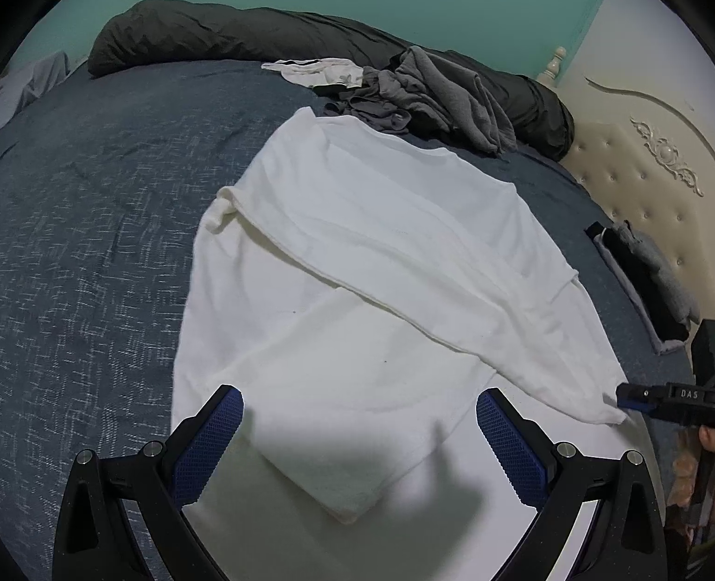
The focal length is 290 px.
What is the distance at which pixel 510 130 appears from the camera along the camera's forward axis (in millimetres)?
503

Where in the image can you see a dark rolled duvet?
[220, 34]

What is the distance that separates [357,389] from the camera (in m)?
0.14

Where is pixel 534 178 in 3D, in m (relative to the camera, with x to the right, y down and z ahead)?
(0.425, -0.277, 0.561)

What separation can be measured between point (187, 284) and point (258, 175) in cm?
10.0

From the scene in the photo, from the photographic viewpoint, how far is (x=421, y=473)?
0.397 feet

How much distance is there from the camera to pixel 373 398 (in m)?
0.14

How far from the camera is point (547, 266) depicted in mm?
289

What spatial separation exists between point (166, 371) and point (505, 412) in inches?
5.98

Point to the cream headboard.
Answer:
(635,172)

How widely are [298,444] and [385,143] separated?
1.196 ft

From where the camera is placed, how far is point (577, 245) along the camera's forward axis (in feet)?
1.31

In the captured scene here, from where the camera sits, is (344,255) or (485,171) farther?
(485,171)

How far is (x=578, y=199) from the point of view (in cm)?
61.2

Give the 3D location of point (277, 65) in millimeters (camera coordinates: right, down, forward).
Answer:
(-181, -515, 485)

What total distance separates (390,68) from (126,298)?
26.59 inches

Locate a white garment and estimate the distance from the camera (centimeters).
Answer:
(320, 73), 50.6 centimeters

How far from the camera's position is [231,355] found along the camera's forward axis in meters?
0.13

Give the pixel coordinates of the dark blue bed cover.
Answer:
(79, 218)

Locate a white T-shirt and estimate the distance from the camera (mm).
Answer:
(381, 218), 224 mm

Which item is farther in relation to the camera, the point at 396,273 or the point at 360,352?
the point at 396,273

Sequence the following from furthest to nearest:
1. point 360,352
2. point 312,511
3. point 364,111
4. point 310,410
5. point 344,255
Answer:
point 364,111 > point 344,255 > point 360,352 > point 310,410 > point 312,511
